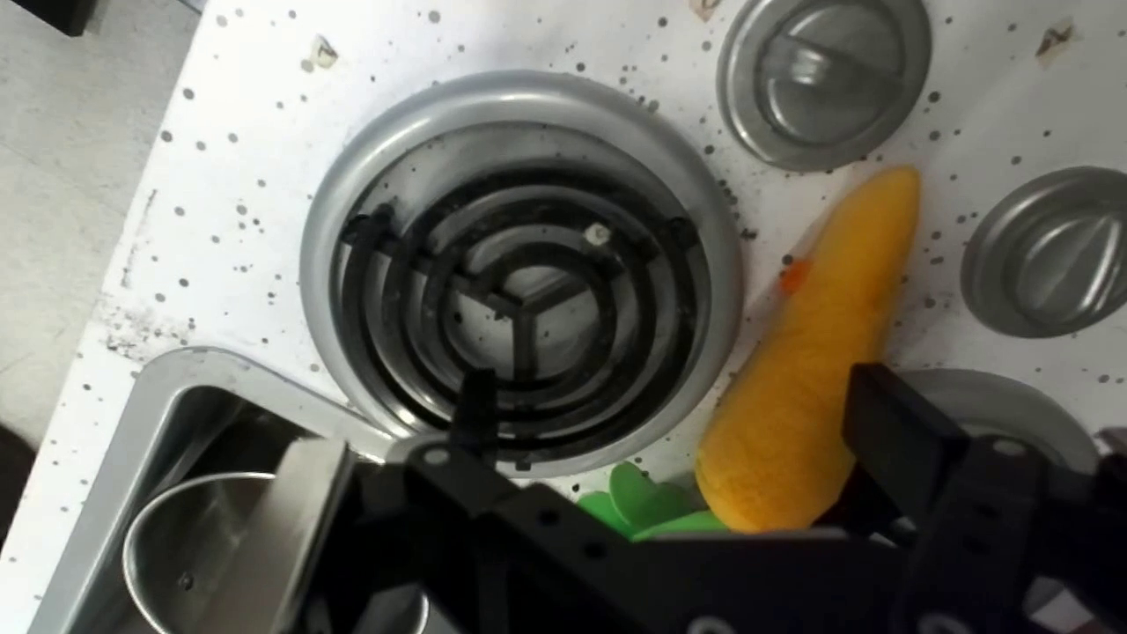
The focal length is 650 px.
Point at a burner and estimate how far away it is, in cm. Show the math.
Pixel: (522, 243)
Edges: (315, 197), (733, 340)
Size in the image = sqrt((733 - 315)**2 + (340 - 197)**2) = 442 px
Actual size ~ 13.4 cm
Distance = focal length * actual size / size in the image = 650 * 13.4 / 442 = 19.7 cm
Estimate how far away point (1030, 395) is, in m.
0.217
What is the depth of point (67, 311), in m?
0.861
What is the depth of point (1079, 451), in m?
0.221
